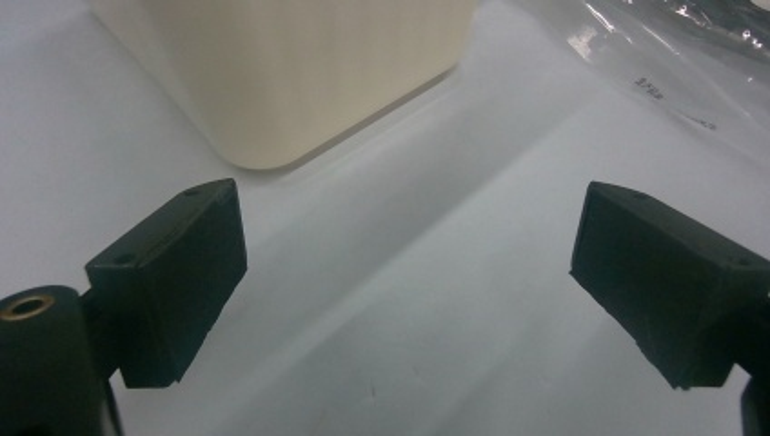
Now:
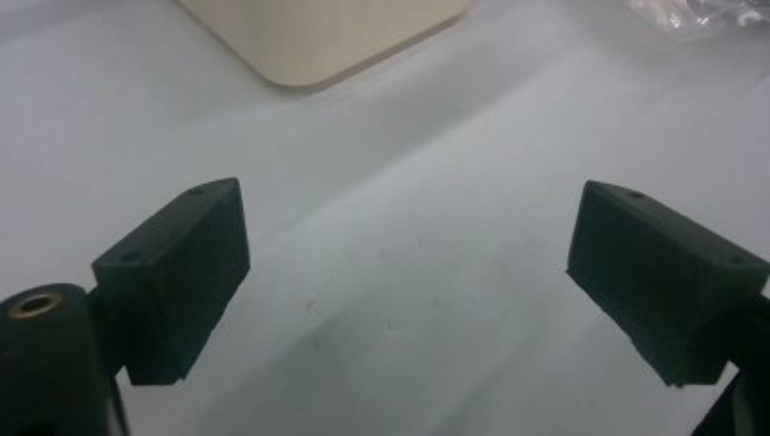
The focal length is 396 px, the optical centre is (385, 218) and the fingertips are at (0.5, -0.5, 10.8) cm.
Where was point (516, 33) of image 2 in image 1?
[518, 84]
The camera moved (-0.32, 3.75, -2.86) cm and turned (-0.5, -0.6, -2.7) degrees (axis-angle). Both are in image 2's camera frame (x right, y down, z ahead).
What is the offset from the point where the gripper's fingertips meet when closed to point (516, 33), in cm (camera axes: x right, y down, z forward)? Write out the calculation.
Same point in image 1: (518, 84)
Lens distortion: small
With the camera's turn undone = (518, 84) rotated by (0.5, 0.6, 2.7) degrees = (529, 86)
Disparity in y = 86 − 33 = 53 px
Pixels from centre = 86 − 218 = -132 px
Depth = (focal length × move down − pixels from centre × move ahead) ÷ disparity = (396 × 3.75 − (-132) × (-2.86)) ÷ 53 = (1485 − 377.52) ÷ 53 = 1107.48 ÷ 53 = 20.9 cm
Right of the camera = (x − centre x) × depth ÷ focal length = (516 − 385) × 20.9 ÷ 396 = 6.9 cm
Down from the camera = (y − centre y) × depth ÷ focal length = (33 − 218) × 20.9 ÷ 396 = -9.8 cm
Offset = (right, down, depth) − fingertips = (6.9, -9.8, 20.9) − (0.5, -0.5, 10.8) = (6.4, -9.3, 10.1) cm
Between the fingers? no
